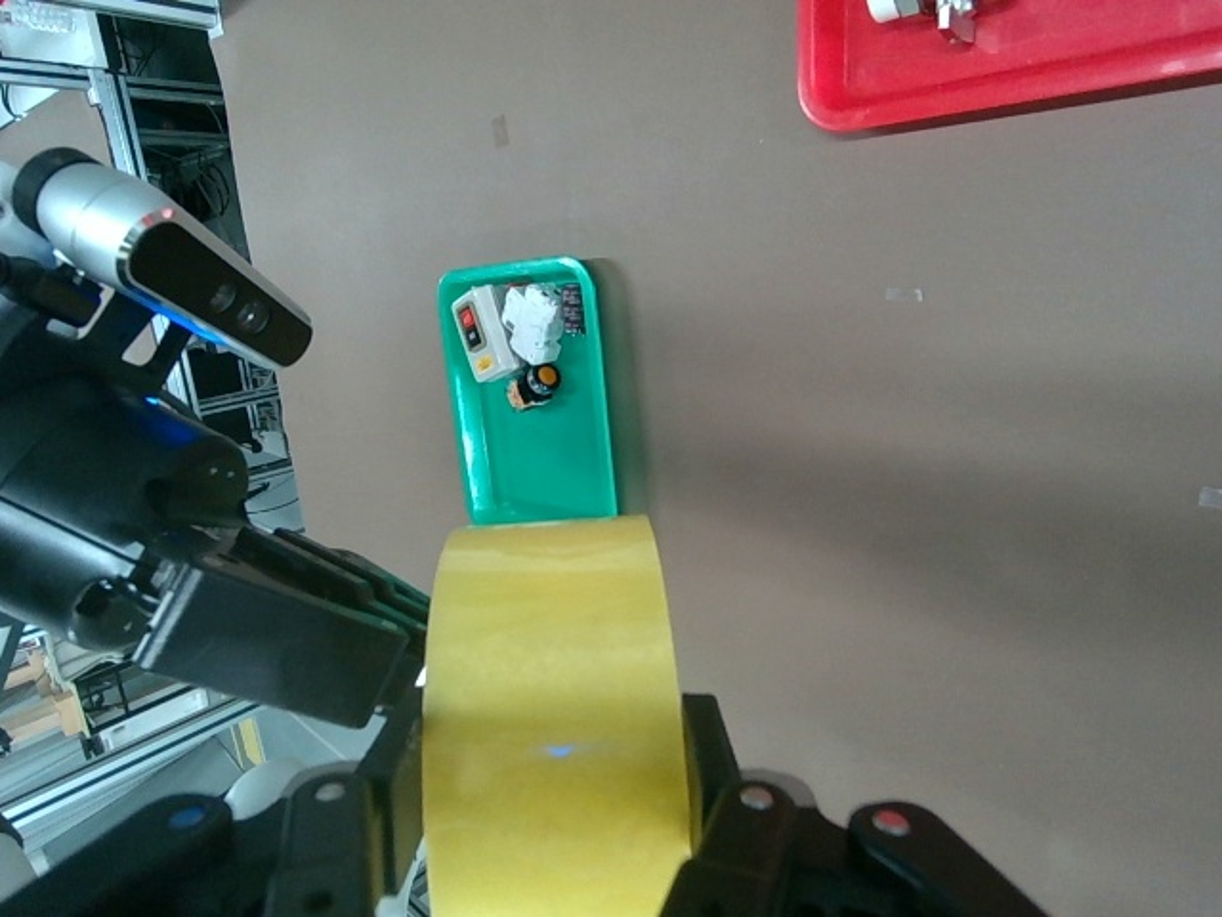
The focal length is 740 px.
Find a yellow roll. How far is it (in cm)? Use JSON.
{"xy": [554, 721], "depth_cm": 13.6}
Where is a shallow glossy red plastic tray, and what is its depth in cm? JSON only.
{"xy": [867, 75], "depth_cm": 53.2}
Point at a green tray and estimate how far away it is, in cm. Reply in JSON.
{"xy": [537, 467], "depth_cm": 89.9}
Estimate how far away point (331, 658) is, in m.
0.24
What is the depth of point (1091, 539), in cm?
51.3
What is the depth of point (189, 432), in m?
0.25
